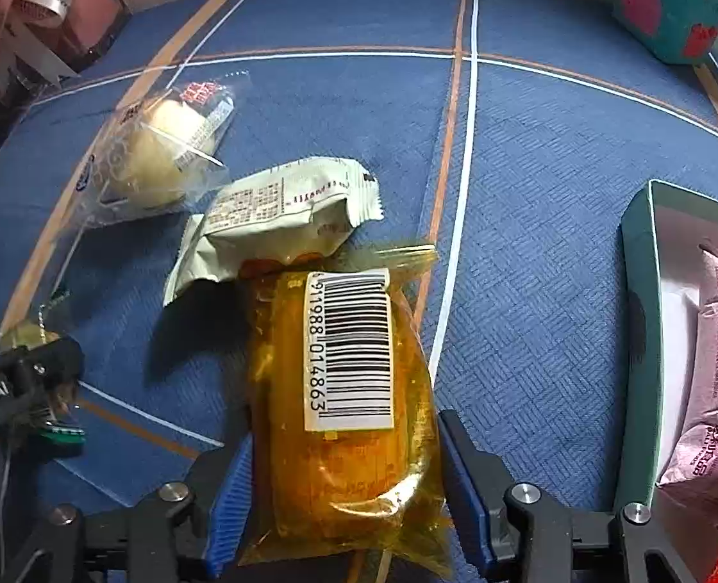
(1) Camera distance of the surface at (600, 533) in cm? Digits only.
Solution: 6.3
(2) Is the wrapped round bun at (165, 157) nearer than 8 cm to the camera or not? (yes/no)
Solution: no
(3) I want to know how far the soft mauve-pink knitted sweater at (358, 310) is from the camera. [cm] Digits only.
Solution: no soft mauve-pink knitted sweater visible
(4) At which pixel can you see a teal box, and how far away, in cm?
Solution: (640, 323), 12.0 cm
